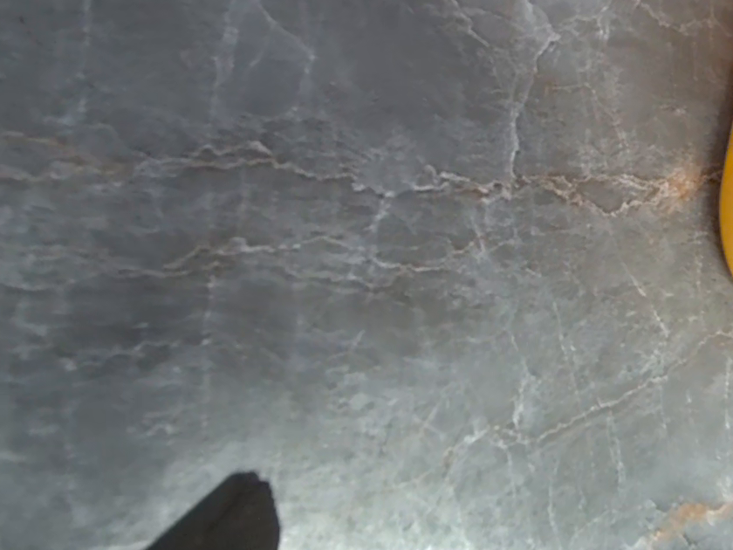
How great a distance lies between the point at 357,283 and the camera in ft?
0.474

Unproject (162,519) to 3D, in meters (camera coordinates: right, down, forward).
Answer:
(-0.037, 0.044, 0.143)

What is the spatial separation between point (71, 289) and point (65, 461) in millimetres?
30

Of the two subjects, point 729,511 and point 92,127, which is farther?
point 729,511

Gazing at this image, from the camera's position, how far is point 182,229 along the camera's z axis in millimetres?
134

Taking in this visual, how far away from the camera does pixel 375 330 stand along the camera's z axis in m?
0.147

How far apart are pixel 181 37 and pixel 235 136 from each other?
0.021 m

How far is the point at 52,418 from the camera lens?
0.443 feet

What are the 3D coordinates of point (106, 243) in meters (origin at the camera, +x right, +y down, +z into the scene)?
(-0.047, -0.007, 0.132)

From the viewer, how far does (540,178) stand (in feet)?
0.499

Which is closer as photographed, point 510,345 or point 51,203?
point 51,203

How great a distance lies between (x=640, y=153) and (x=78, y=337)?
141mm

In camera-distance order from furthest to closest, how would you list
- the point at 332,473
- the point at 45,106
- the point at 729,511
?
1. the point at 729,511
2. the point at 332,473
3. the point at 45,106

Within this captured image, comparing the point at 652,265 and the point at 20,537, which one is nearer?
the point at 20,537

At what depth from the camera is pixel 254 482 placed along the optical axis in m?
0.130

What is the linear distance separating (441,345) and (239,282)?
0.049 metres

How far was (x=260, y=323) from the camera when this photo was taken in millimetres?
141

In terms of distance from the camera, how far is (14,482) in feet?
0.443

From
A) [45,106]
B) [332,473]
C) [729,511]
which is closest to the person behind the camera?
[45,106]

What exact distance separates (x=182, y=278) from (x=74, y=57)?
0.044 meters

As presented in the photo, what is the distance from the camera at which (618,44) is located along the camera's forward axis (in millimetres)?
152

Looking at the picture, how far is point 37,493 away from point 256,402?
3.8cm

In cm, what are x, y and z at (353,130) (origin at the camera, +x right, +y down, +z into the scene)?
(-0.2, -3.1, 13.9)
